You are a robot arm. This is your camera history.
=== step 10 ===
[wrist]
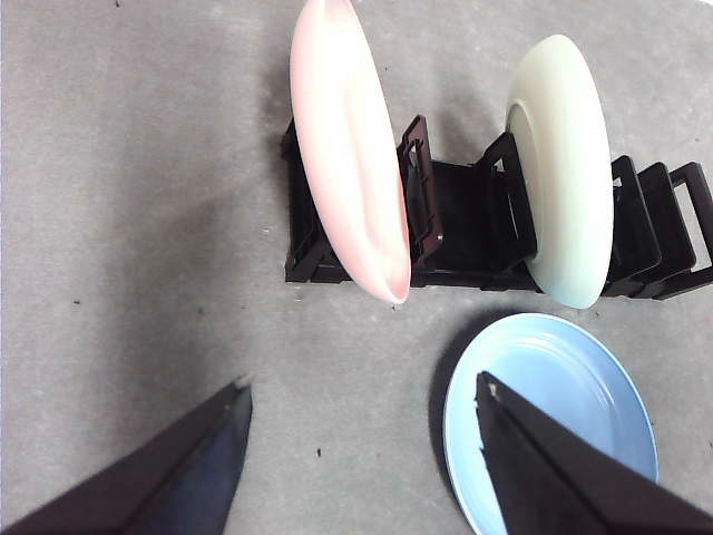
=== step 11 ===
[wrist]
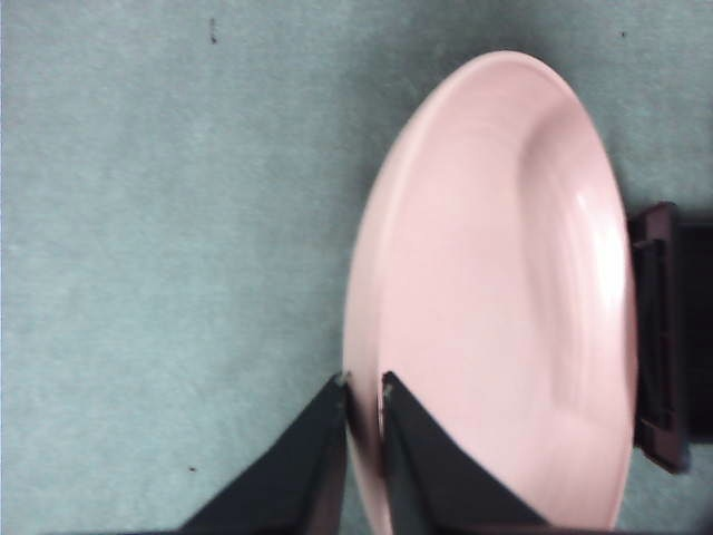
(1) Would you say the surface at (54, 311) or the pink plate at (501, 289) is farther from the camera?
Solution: Probably the surface at (54, 311).
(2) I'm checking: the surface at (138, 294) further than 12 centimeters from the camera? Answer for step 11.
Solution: Yes.
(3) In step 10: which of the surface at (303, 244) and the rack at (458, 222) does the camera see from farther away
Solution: The rack at (458, 222), I'd say.
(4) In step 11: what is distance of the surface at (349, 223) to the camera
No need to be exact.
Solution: The surface at (349, 223) sits about 29 centimeters away.
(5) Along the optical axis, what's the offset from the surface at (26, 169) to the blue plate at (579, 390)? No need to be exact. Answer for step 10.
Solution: By about 10 centimeters.
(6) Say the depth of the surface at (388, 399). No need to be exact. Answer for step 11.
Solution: Maybe 11 centimeters.
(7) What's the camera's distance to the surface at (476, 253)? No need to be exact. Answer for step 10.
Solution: The depth is 44 centimeters.
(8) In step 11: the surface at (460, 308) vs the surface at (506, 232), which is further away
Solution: The surface at (506, 232) is more distant.
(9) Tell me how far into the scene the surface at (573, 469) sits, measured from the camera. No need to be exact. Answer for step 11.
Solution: About 22 centimeters from the camera.
